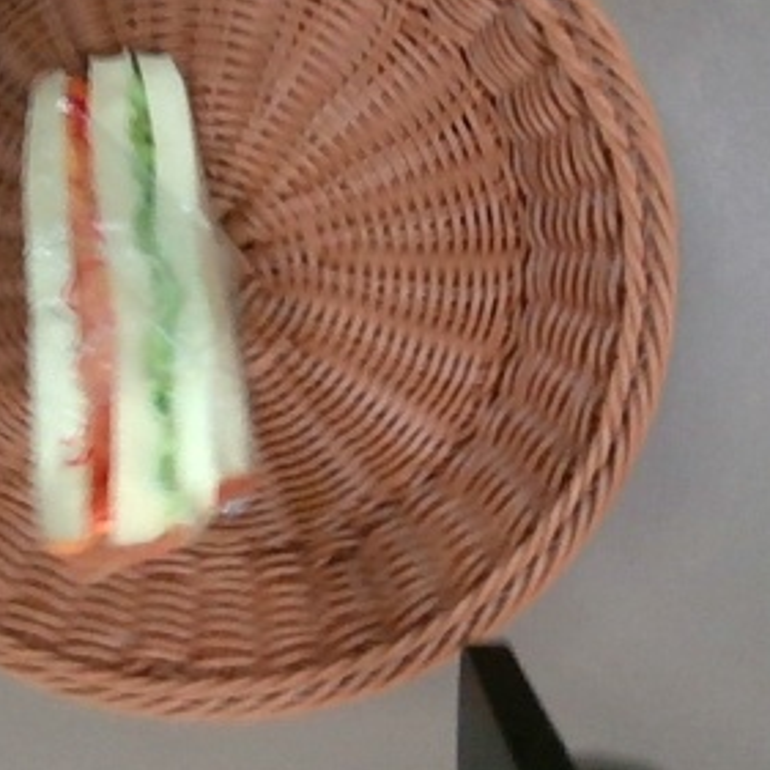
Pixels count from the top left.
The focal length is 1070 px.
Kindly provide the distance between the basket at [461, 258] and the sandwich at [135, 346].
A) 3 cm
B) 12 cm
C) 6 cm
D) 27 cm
B) 12 cm
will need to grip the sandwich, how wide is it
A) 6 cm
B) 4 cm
A) 6 cm
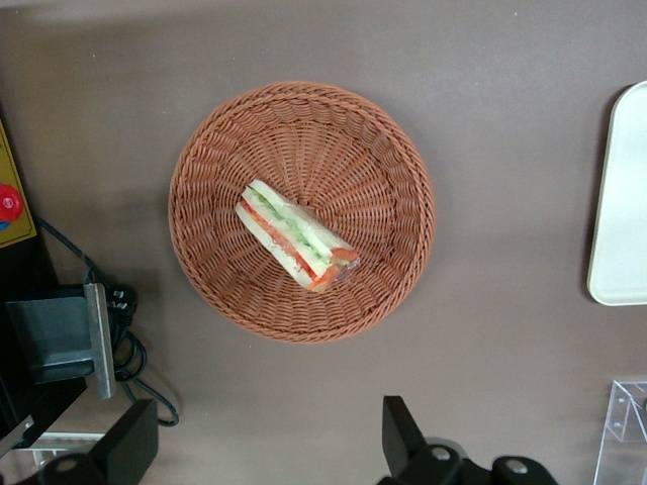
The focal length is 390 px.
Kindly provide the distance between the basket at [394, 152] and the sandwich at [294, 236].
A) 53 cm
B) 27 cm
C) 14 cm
C) 14 cm
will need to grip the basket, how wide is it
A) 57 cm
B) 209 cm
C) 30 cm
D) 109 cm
C) 30 cm
